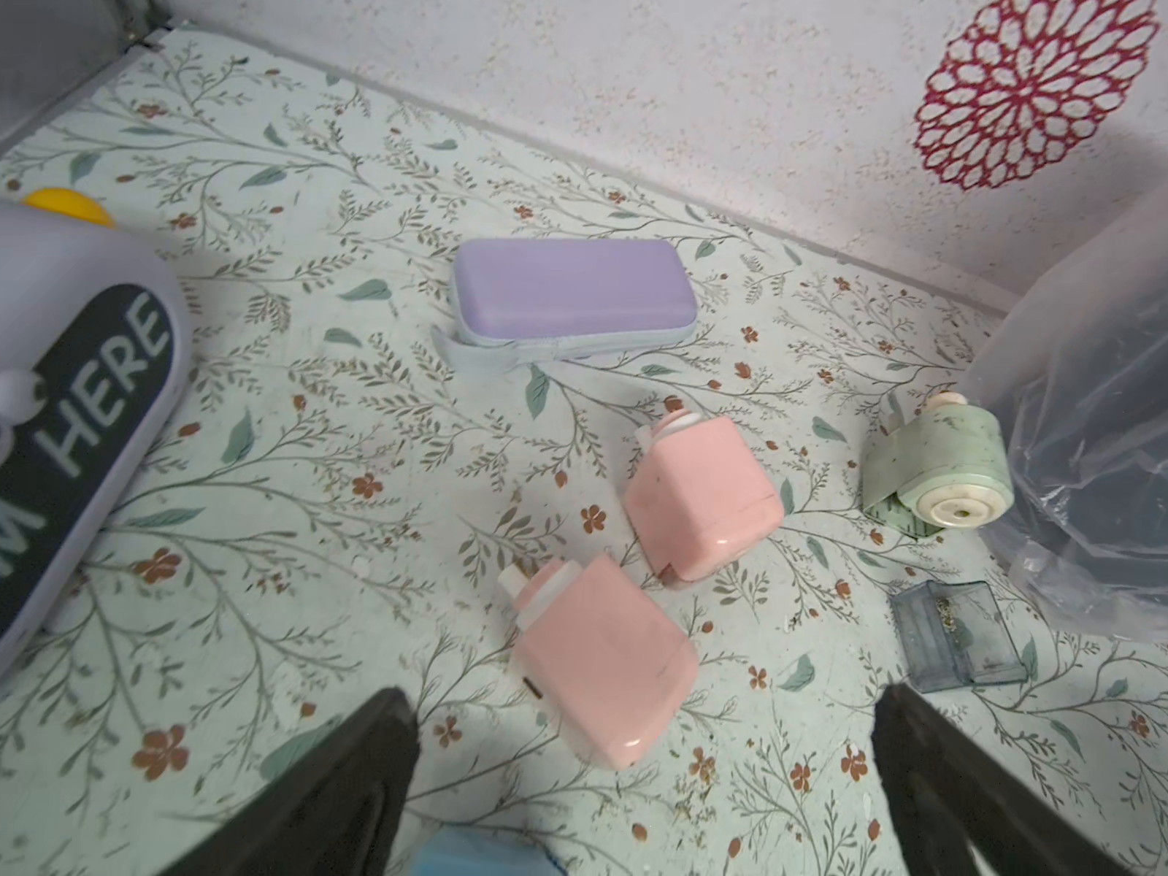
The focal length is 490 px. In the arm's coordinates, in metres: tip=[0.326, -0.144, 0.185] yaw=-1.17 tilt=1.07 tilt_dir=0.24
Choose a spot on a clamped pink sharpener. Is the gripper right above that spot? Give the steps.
Clamped pink sharpener: at (702, 503)
Where the gripper would land: (575, 740)
Gap right in the image ~ 0.051 m
Gap up in the image ~ 0.092 m
Image right, in the arm's axes = (cos(yaw), sin(yaw)) = (cos(-1.17), sin(-1.17)) = (0.390, -0.921)
Image up, in the arm's axes = (-sin(yaw), cos(yaw)) = (0.921, 0.390)
Move = gap right * image right + gap up * image up = 0.051 * (0.390, -0.921) + 0.092 * (0.921, 0.390) = (0.105, -0.011) m
New position = tip + move = (0.326, -0.144) + (0.105, -0.011) = (0.431, -0.155) m
Length of the move = sqrt(0.105**2 + (-0.011)**2) = 0.106 m
Lined up (within 0.02 m)? 0.106 >= 0.02, so no
